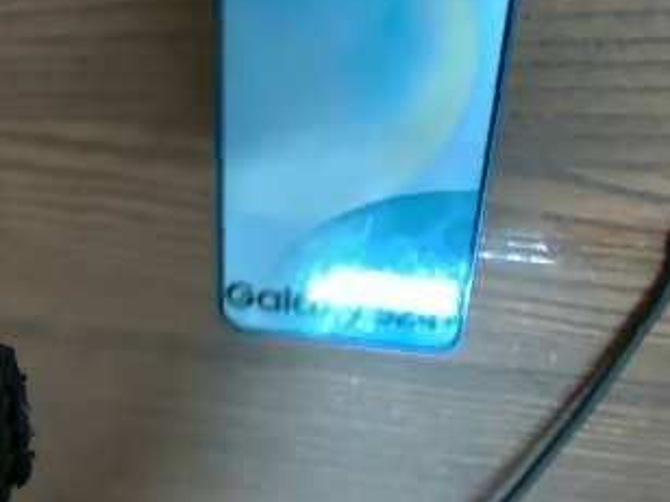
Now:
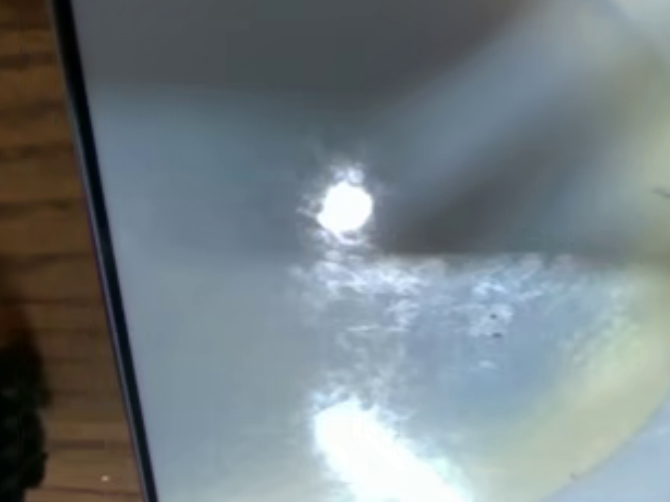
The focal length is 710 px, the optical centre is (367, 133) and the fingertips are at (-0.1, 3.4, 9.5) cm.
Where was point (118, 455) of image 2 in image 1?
[202, 162]
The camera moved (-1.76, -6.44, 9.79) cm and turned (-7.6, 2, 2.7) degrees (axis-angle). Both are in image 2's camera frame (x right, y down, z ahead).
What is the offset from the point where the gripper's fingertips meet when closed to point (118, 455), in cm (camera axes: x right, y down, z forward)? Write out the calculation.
Same point in image 1: (202, 162)
Lens distortion: small
Without the rotation = (202, 162) rotated by (7.6, -2, -2.7) degrees = (174, 76)
Parallax in y = 76 - 455 = -379 px
Pixels from centre = 76 - 133 = -57 px
Depth = (focal length * move down - pixels from centre * move ahead) / parallax = (710 * (-6.44) - (-57) * 9.79) / (-379) = (-4572.4 - (-558.03)) / (-379) = -4014.37 / (-379) = 10.6 cm
Right of the camera = (x - centre x) * depth / focal length = (118 - 367) * 10.6 / 710 = -3.7 cm
Down from the camera = (y - centre y) * depth / focal length = (455 - 133) * 10.6 / 710 = 4.8 cm
Offset = (right, down, depth) - fingertips = (-3.7, 4.8, 10.6) - (-0.1, 3.4, 9.5) = (-3.6, 1.4, 1.1) cm
Would closing now pinch that exact spot? no
